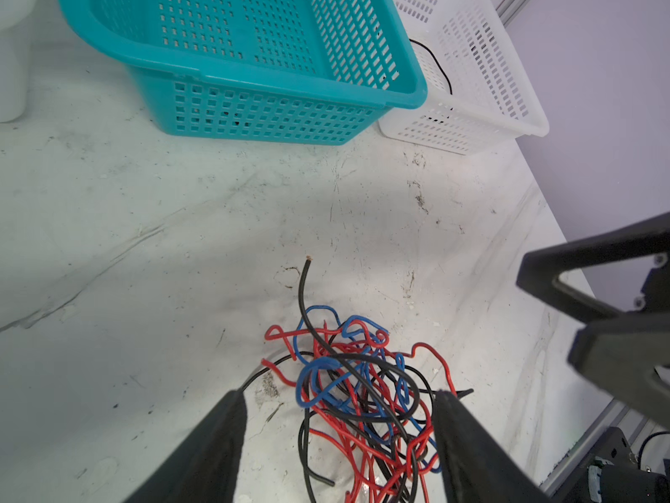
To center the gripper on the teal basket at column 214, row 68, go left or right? Left
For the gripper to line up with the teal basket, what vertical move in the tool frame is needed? Up: 0.101 m
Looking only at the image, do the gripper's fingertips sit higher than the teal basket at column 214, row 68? No
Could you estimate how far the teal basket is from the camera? 0.173 m
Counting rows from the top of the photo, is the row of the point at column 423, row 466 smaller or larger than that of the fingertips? Larger
